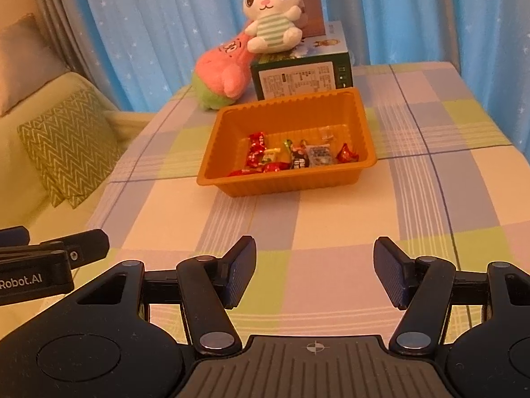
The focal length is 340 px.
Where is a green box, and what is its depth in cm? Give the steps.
Position in the image: (319, 64)
Edge pixels: (251, 68), (348, 53)
Size in the image = √((348 − 251)² + (68 − 53)²) = 98 px
True size ≈ 19.7 cm
Distance from the camera = focal length × true size / size in the image = 340 × 19.7 / 98 = 68.3 cm
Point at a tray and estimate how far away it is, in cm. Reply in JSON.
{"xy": [294, 117], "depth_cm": 63.2}
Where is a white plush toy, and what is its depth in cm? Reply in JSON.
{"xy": [269, 1], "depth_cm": 60.8}
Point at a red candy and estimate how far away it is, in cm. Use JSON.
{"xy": [344, 153], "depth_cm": 54.3}
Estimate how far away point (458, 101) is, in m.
0.662
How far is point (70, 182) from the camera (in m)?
1.075
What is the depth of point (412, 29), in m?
0.885
